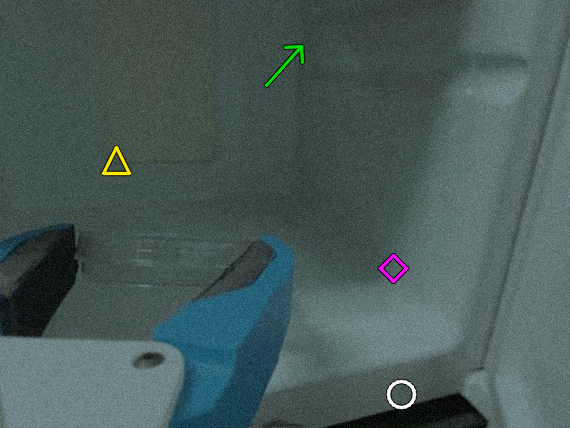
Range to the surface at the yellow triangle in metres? It's 0.375 m away.
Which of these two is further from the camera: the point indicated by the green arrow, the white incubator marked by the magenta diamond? The more distant is the point indicated by the green arrow.
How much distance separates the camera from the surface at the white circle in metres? Close to 0.224 m.
